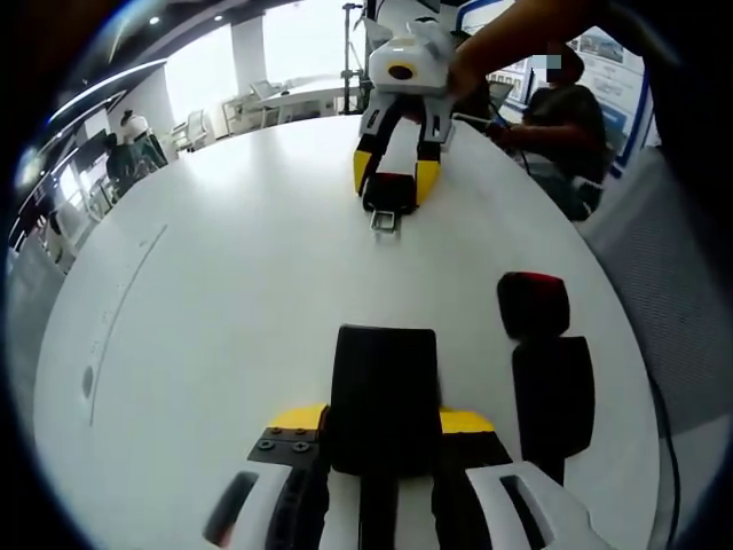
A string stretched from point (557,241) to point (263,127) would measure 2427 mm.
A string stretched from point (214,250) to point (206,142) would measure 4258 mm.
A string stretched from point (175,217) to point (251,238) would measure 198 mm.
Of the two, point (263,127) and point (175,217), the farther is point (263,127).
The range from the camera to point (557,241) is 217 mm.
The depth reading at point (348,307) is 168 mm.
